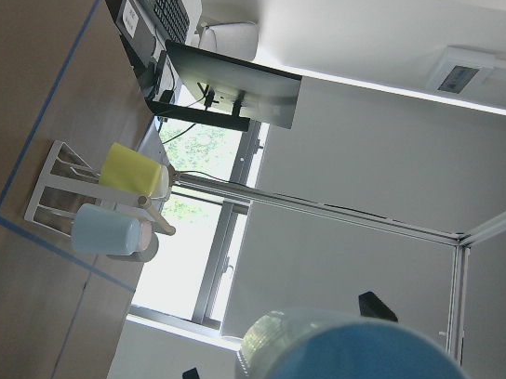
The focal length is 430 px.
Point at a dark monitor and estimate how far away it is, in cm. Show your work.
Pixel: (252, 91)
Endpoints: (177, 71), (296, 103)
Apparent size = √((296 − 177)² + (103 − 71)²) = 123 px
Actual size ≈ 31.4 cm
Depth = focal length × actual size / apparent size = 430 × 31.4 / 123 = 109.8 cm
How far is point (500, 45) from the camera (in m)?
2.17
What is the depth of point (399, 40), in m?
2.34
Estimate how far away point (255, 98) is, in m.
1.14
